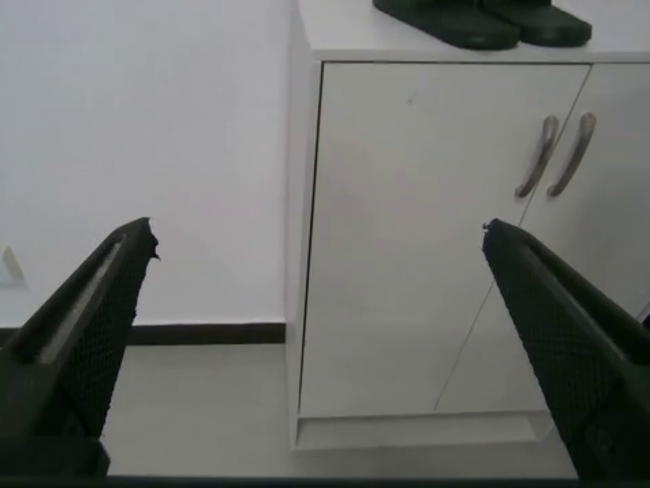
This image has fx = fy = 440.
**What is the direct line distance between the point at (237, 231) and the point at (174, 187), in cm? A rough figure will do. Don't use digits.**
Thirteen centimetres

**What is the direct line distance between the point at (593, 148) and the point at (126, 41), in cm? A rough figure will do. Don't use digits.**
Fifty-four centimetres

**What is the direct line distance between the point at (551, 167) and the point at (237, 68), in cm? A rough figure will do. Don't use digits.**
Forty centimetres

**Of the point at (237, 68) and the point at (366, 411), which one is farther from the camera?**
The point at (366, 411)

**Tell me how far into the scene the point at (174, 187) sits, measured from the camera. Answer in cm. A rough figure will do. Don't use digits.**
Sixty-eight centimetres

**Let me know the depth of the point at (593, 148). Answer in cm. A rough figure will do. Don't use digits.**
Forty-four centimetres

**Give the depth of the point at (126, 41) relative to the camera. Answer in cm. A rough figure will do. Don't use digits.**
Fifty-four centimetres

